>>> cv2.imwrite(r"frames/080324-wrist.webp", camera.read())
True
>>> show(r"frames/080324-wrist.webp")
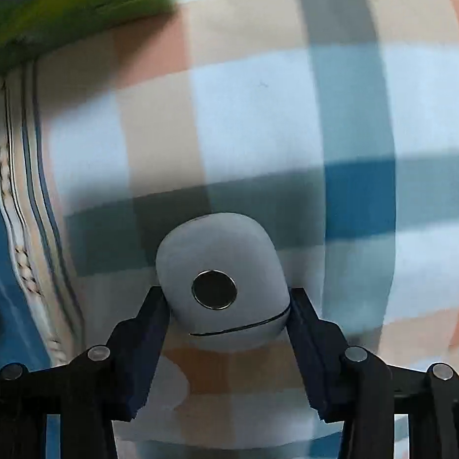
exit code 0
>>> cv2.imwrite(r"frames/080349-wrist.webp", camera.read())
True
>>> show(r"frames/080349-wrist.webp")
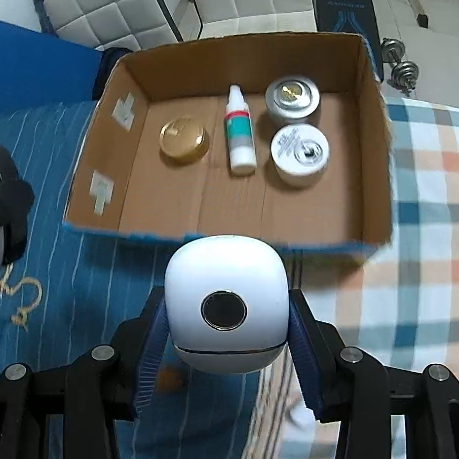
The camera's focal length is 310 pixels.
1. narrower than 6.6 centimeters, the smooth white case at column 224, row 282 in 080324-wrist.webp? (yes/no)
Yes
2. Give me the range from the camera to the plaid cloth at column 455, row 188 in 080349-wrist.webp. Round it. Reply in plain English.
31 centimeters.
